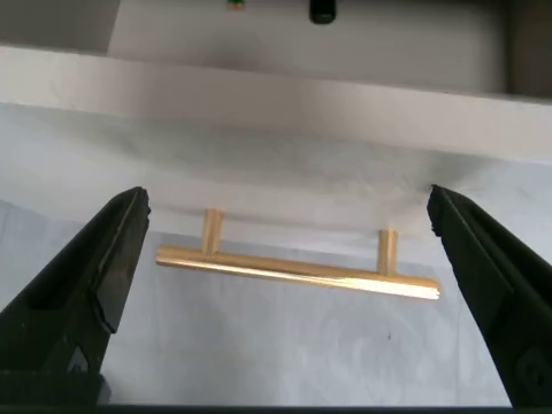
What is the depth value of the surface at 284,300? roughly 0.653 m
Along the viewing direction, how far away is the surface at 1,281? roughly 0.670 m
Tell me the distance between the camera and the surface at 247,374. roughly 0.635 m
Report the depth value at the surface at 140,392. roughly 0.627 m
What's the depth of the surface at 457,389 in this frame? roughly 0.631 m
